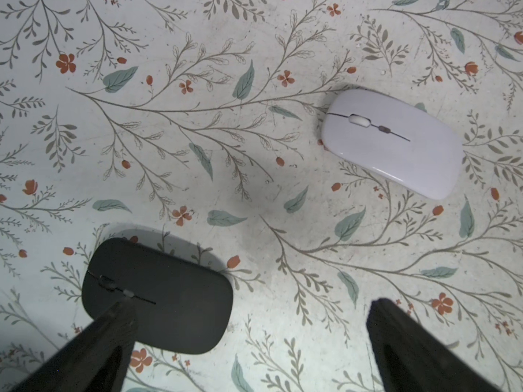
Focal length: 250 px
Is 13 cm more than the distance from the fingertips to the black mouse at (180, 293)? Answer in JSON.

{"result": true}

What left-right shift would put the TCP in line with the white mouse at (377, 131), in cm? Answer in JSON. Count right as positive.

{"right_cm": 9.5}

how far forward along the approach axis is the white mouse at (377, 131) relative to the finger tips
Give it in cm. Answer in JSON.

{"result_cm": 11.2}

